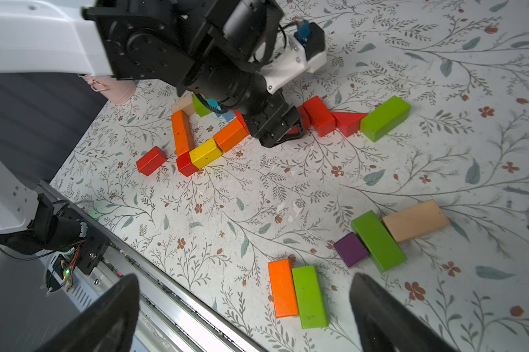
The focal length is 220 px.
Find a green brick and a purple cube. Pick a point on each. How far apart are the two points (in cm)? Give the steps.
Green brick: pixel (305, 276), depth ≈ 27.8 cm
Purple cube: pixel (349, 246), depth ≈ 27.5 cm
Difference across the image ≈ 6.5 cm
Depth difference = 27.8 − 27.5 = 0.3 cm
Distance = √(difference across the image² + depth difference²) = √(6.5² + 0.3²) = 6.5 cm
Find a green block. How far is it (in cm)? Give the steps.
Position in the image: (387, 254)
Opposite edges: (367, 248), (389, 233)
Span in pixels = √((389 − 367)² + (248 − 233)²) = 27 px
Physical span ≈ 3.1 cm
Depth = focal length × physical span ÷ span in pixels = 220 × 3.1 ÷ 27 = 25.3 cm
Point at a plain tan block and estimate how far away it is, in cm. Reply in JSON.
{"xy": [420, 220], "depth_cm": 25.9}
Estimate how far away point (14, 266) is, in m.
0.538
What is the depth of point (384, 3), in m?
0.456
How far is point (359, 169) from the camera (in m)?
0.335
